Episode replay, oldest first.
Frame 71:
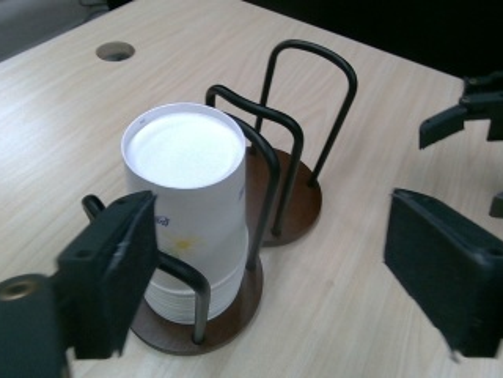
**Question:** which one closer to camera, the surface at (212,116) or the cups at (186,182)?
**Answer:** cups at (186,182)

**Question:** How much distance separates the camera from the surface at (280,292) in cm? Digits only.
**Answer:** 26.2

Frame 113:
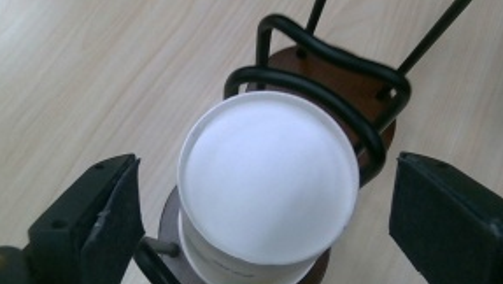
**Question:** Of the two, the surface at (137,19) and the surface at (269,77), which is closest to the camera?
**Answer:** surface at (269,77)

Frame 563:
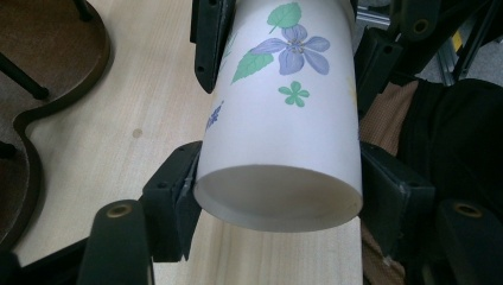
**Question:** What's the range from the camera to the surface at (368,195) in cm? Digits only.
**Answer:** 7.6

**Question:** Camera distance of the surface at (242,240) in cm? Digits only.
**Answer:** 15.0

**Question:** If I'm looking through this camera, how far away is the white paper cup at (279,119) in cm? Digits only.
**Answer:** 6.1

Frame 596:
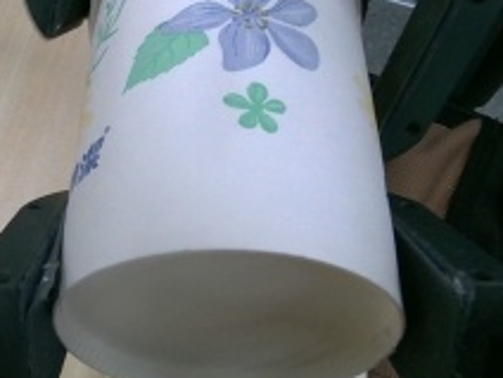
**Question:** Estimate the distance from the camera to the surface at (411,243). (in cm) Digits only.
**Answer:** 7.7

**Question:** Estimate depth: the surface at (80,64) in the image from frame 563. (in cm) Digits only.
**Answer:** 16.5

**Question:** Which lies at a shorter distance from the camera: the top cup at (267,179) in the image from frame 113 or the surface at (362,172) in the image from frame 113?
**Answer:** top cup at (267,179) in the image from frame 113

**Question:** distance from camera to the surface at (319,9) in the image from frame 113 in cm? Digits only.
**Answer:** 24.2

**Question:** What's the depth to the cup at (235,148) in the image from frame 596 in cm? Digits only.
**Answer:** 6.2

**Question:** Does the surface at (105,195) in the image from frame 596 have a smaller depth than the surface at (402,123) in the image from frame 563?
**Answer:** yes

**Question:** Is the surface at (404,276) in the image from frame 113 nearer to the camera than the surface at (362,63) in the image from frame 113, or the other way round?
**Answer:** surface at (362,63) in the image from frame 113

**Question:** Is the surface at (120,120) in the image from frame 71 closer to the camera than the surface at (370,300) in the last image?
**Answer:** no

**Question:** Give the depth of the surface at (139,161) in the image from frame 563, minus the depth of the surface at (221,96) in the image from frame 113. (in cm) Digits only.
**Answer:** -12.3

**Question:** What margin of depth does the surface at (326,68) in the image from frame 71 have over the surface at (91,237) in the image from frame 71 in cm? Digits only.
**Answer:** 39.7

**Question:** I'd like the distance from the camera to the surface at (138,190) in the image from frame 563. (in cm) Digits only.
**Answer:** 15.2

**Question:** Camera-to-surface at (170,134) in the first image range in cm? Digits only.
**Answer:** 15.5

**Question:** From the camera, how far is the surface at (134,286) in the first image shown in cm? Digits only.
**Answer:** 8.0

